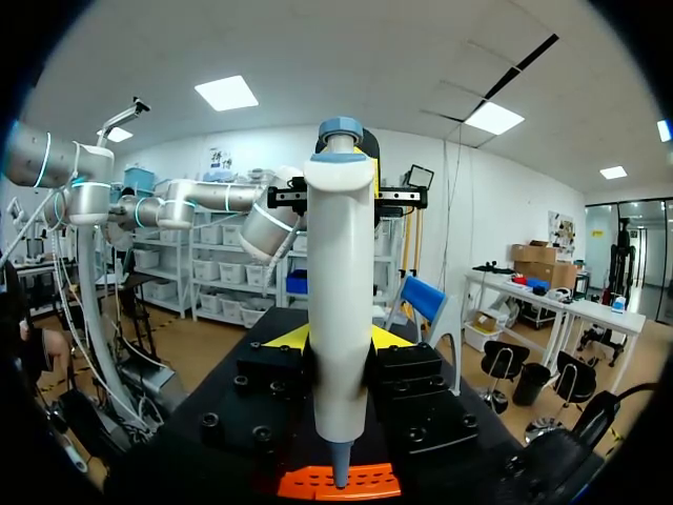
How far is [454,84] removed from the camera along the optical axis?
4.904ft

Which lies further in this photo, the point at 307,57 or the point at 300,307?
the point at 300,307

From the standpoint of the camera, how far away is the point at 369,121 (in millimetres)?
2529

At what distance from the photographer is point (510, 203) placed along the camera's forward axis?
108.77 inches

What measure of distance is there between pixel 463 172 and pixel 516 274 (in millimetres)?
1629

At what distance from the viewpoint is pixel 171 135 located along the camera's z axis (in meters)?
2.459

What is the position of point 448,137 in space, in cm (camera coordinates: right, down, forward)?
(151.9, -153.4, 260.5)

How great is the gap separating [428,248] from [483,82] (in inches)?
83.84

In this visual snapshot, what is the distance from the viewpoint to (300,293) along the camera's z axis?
2.168 meters

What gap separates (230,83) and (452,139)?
9.550ft

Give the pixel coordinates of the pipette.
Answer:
(340,317)

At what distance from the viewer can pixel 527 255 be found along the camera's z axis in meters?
2.407

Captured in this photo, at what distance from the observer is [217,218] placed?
2.630 m

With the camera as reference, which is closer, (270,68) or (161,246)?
(270,68)

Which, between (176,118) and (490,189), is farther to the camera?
(490,189)

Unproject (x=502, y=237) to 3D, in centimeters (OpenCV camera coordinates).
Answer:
(249.6, -13.3, 278.1)

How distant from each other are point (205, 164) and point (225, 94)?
1261mm

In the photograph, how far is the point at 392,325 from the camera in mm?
903
